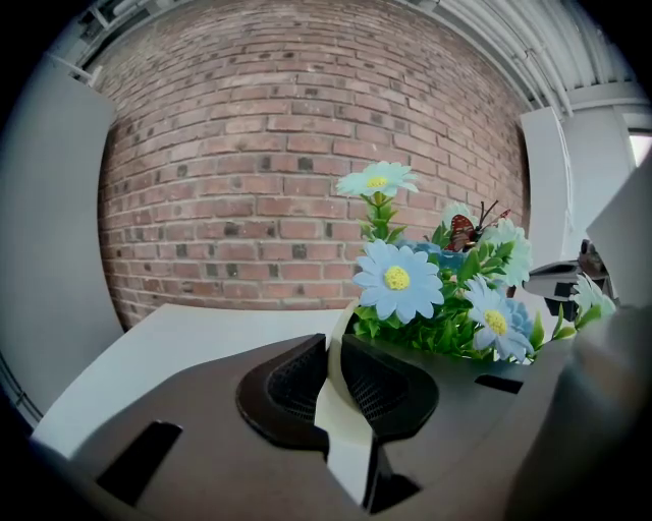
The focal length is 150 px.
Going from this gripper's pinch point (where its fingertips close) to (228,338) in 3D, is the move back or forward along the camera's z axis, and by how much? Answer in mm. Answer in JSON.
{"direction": "forward", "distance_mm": 182}

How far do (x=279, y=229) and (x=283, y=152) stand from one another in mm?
206

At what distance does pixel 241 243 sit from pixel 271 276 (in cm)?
12.1

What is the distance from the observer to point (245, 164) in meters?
0.34

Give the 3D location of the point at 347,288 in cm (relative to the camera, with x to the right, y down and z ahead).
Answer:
(5.8, 8.7, 46.5)

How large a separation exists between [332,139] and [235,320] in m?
0.55

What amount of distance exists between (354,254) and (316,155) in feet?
0.96

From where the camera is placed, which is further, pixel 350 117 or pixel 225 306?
pixel 225 306

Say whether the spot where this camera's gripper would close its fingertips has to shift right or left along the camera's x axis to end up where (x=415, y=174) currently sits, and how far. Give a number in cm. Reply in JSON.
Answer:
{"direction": "right", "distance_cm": 26.2}

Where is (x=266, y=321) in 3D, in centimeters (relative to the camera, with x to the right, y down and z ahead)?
(-16.4, 16.0, 37.4)

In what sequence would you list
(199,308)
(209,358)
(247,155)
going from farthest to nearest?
(199,308)
(247,155)
(209,358)

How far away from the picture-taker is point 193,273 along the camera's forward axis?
0.38 m

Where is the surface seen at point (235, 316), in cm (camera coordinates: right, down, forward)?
(-25.5, 15.6, 37.2)

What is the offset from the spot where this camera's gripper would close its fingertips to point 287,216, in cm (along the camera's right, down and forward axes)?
(-11.6, -16.9, 27.8)

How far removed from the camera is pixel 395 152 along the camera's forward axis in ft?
1.27

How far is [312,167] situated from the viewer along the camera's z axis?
14.40 inches

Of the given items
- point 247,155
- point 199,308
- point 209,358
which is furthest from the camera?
point 199,308

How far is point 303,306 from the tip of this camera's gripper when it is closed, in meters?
0.37

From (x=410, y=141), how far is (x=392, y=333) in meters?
0.55

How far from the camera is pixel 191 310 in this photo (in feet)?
1.17

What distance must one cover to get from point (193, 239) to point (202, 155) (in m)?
0.24

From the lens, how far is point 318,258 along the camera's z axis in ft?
1.41

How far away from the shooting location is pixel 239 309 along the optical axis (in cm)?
42.4

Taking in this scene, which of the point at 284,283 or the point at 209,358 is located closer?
the point at 209,358

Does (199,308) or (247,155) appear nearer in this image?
(247,155)

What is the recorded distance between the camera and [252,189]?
355 millimetres

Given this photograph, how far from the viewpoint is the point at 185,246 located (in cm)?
35.4
